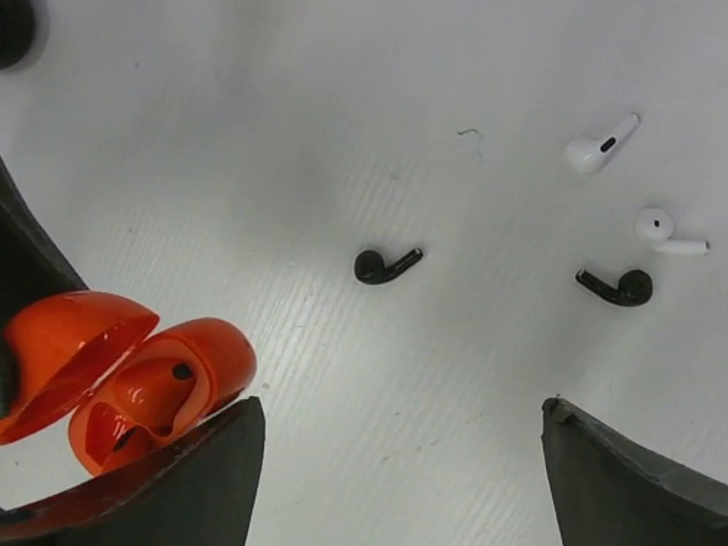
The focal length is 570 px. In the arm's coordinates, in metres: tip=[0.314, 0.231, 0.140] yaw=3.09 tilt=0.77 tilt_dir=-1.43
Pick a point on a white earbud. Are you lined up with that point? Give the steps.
White earbud: at (587, 153)
Where the gripper would land if lowered vertically: (453, 344)
Gap right in the image ≈ 0.057 m
Gap up in the image ≈ 0.085 m
Image right, in the arm's axes = (cos(yaw), sin(yaw)) = (cos(3.09), sin(3.09)) = (-0.999, 0.052)
Image up, in the arm's axes = (-sin(yaw), cos(yaw)) = (-0.052, -0.999)
Move = gap right × image right + gap up × image up = 0.057 × (-0.999, 0.052) + 0.085 × (-0.052, -0.999) = (-0.061, -0.082) m
Goal = tip + move = (0.314, 0.231) + (-0.061, -0.082) = (0.253, 0.149) m
Length of the move = √((-0.061)² + (-0.082)²) = 0.102 m
Lined up (within 0.02 m)? 0.102 ≥ 0.02, so no
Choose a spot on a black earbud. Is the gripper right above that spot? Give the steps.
Black earbud: at (636, 285)
Where the gripper would land if lowered vertically: (453, 344)
Gap right in the image ≈ 0.080 m
Gap up in the image ≈ 0.029 m
Image right, in the arm's axes = (cos(yaw), sin(yaw)) = (cos(3.09), sin(3.09)) = (-0.999, 0.052)
Image up, in the arm's axes = (-sin(yaw), cos(yaw)) = (-0.052, -0.999)
Move = gap right × image right + gap up × image up = 0.080 × (-0.999, 0.052) + 0.029 × (-0.052, -0.999) = (-0.081, -0.025) m
Goal = tip + move = (0.314, 0.231) + (-0.081, -0.025) = (0.233, 0.206) m
Length of the move = √((-0.081)² + (-0.025)²) = 0.085 m
Lined up (within 0.02 m)? 0.085 ≥ 0.02, so no
